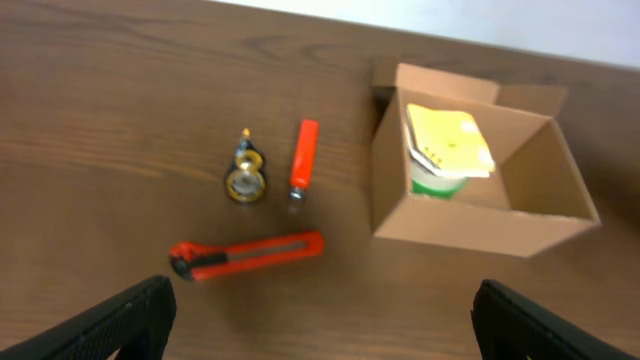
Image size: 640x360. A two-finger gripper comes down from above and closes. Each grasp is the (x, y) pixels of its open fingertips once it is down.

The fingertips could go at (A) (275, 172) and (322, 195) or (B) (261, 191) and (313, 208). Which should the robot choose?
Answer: A

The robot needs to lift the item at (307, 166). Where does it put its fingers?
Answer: [[285, 158], [319, 165]]

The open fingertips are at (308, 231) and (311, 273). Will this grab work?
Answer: No

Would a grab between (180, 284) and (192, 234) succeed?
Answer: No

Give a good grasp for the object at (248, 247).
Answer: [[248, 234], [249, 282]]

